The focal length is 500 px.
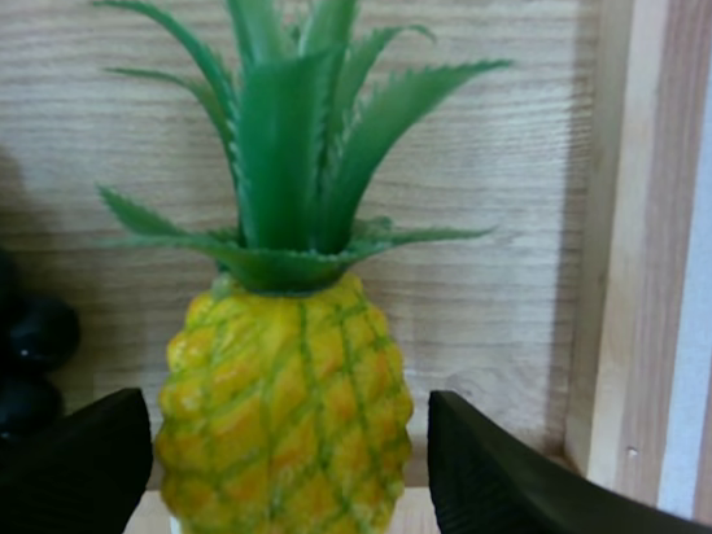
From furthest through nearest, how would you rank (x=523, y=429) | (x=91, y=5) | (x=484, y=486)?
(x=523, y=429)
(x=91, y=5)
(x=484, y=486)

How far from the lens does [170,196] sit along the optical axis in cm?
13.8

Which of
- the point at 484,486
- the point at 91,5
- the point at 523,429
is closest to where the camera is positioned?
the point at 484,486

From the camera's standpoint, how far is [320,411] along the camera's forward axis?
3.50 inches

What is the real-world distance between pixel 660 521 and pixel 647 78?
103 mm

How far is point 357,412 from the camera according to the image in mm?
95

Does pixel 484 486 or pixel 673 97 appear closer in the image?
pixel 484 486

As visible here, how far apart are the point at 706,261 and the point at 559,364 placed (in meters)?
0.056

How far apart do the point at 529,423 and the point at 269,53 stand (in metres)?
0.129

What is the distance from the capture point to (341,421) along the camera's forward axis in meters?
0.092

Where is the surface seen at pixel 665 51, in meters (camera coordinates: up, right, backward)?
(0.061, 0.088, -0.143)

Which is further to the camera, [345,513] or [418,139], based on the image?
[418,139]

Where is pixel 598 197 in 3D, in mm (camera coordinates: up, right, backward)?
(19, 65, -135)

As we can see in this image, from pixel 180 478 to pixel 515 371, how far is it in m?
0.100

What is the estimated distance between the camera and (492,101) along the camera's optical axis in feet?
0.446

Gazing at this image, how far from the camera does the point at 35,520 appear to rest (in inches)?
2.89

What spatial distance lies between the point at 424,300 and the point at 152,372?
83 millimetres

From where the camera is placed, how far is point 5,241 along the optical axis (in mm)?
138

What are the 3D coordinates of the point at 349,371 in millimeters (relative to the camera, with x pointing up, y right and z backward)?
(-19, -1, -93)

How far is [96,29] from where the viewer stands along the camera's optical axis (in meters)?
0.129

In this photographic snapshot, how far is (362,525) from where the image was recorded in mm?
98

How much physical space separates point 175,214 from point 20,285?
0.042 metres
